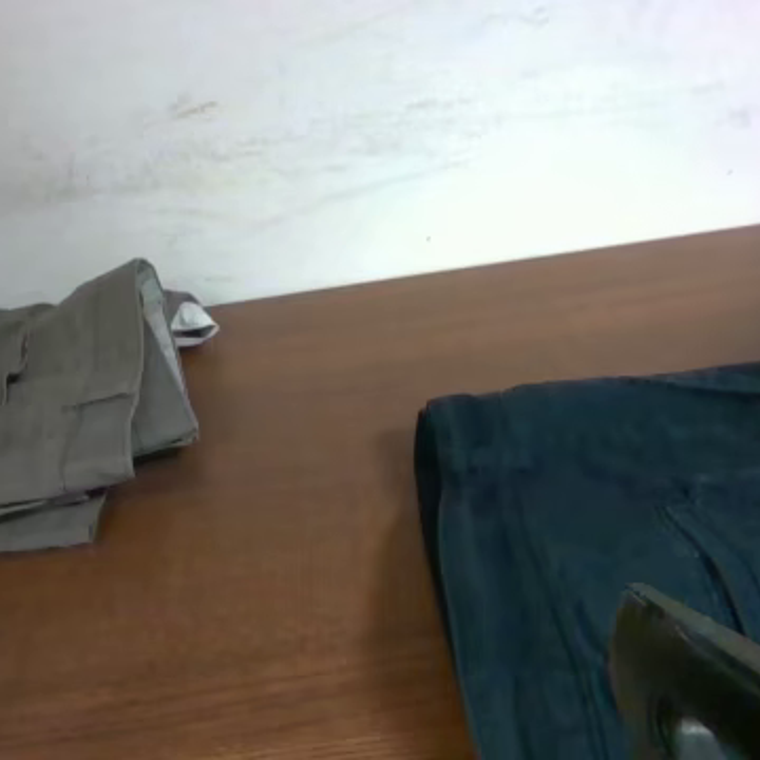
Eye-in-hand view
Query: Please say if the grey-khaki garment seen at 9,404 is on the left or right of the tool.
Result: The grey-khaki garment seen at 9,404? left.
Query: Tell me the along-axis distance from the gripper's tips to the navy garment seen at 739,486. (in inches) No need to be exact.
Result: 7in or so.
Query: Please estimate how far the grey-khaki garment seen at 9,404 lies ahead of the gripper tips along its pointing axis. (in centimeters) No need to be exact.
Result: Roughly 32cm ahead of the tips.
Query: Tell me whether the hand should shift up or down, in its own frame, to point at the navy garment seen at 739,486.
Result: Go down.
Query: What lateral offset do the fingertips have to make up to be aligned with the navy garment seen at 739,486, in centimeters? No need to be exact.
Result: I'd say 21cm to the right.
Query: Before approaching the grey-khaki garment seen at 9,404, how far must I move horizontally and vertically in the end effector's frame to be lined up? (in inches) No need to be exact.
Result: Go 7in to the left and 5in down.
